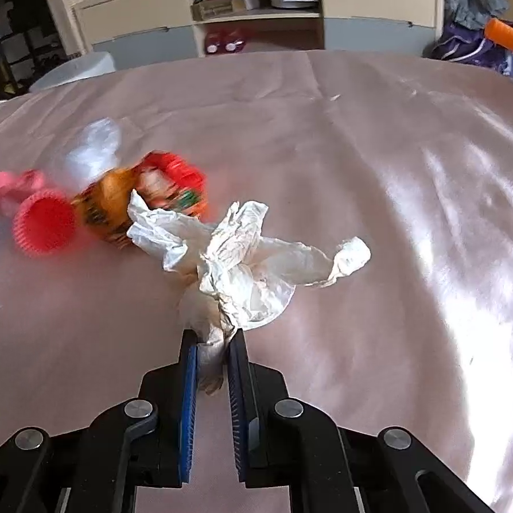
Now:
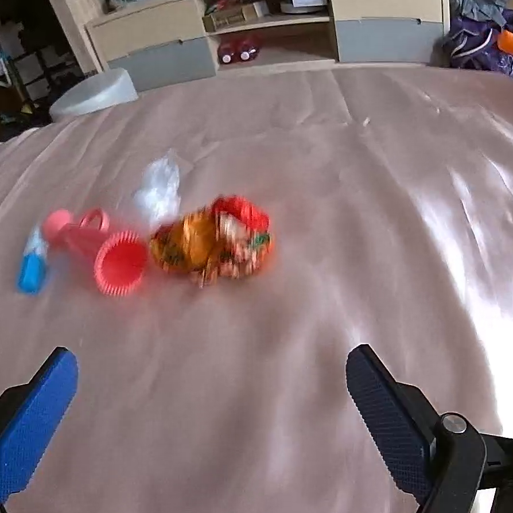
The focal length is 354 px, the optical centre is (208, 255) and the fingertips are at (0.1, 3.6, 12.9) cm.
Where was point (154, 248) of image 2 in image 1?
[80, 207]
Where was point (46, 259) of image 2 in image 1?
out of view
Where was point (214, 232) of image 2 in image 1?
[136, 186]
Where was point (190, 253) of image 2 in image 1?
[111, 209]
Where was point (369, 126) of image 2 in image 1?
[338, 102]
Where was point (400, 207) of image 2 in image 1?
[361, 181]
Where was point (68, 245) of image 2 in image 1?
[3, 207]
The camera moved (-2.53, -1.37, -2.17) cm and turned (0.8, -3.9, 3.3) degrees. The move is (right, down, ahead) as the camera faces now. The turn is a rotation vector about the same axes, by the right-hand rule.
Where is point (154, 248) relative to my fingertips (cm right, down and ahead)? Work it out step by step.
In image 1: (80, 207)
Lens distortion: too large to triangulate
Depth by eye ≈ 18.9 cm
Right of the camera = (x − centre x) × depth ÷ focal length = (154 − 208) × 18.9 ÷ 354 = -2.9 cm
Down from the camera = (y − centre y) × depth ÷ focal length = (248 − 255) × 18.9 ÷ 354 = -0.4 cm
Offset = (right, down, depth) − fingertips = (-2.9, -0.4, 18.9) − (0.1, 3.6, 12.9) = (-3.0, -4.0, 6.0) cm
Between the fingers? no
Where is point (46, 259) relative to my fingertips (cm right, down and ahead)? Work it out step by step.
In image 1: out of view, so can't triangulate
Depth by eye ≈ 24.8 cm
Right of the camera ≈ -12.3 cm
Down from the camera ≈ 0.2 cm
Offset = (right, down, depth) − fingertips = (-12.3, 0.2, 24.8) − (0.1, 3.6, 12.9) = (-12.4, -3.4, 11.9) cm
Between the fingers? no
